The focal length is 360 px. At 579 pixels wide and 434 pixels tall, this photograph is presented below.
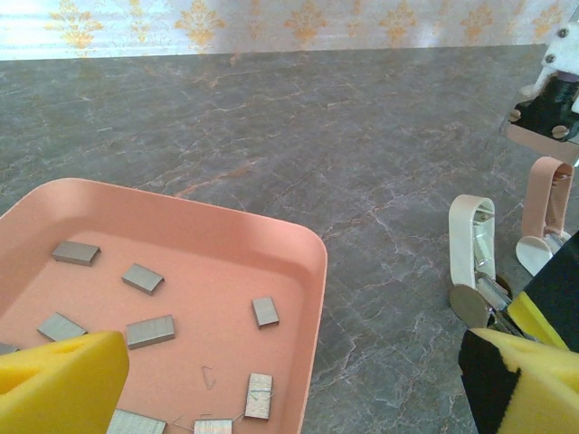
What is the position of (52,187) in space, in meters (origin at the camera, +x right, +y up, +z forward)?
(-0.143, 0.019, 0.217)

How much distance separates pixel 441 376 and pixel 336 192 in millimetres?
157

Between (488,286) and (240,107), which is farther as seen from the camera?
(240,107)

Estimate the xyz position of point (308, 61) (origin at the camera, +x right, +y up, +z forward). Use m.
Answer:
(0.031, 0.211, 0.480)

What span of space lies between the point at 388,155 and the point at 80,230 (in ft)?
0.885

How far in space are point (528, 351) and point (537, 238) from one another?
0.213 metres

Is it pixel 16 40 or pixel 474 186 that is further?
pixel 16 40

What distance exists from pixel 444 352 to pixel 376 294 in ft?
0.168

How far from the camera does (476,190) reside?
320 millimetres

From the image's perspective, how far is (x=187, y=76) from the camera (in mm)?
422

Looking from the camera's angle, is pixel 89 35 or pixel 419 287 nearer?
pixel 419 287

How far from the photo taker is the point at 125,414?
0.168m

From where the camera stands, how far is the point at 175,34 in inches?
17.57

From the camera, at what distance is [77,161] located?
0.982ft

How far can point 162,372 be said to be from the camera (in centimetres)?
18.7

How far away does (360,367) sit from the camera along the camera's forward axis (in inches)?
7.85

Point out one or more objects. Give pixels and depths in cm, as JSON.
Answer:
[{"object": "salmon-pink tray", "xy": [312, 262], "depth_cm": 21.4}, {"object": "stapler", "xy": [546, 199], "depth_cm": 23.7}]

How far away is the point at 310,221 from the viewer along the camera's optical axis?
0.275m
